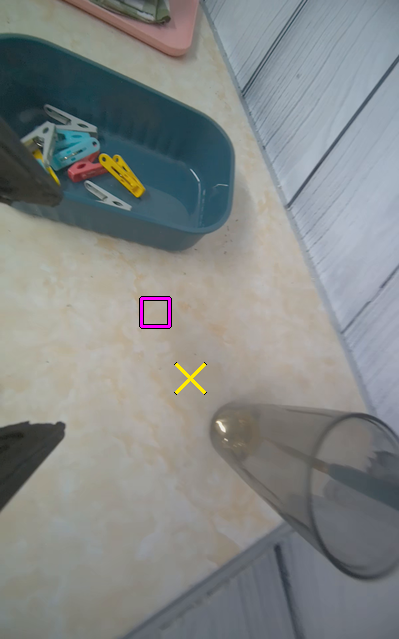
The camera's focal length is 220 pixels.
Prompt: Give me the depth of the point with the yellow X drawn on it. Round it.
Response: Roughly 0.25 meters.

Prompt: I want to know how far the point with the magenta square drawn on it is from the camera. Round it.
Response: Roughly 0.26 meters.

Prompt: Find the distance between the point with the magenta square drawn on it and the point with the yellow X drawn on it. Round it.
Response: Roughly 0.08 meters.

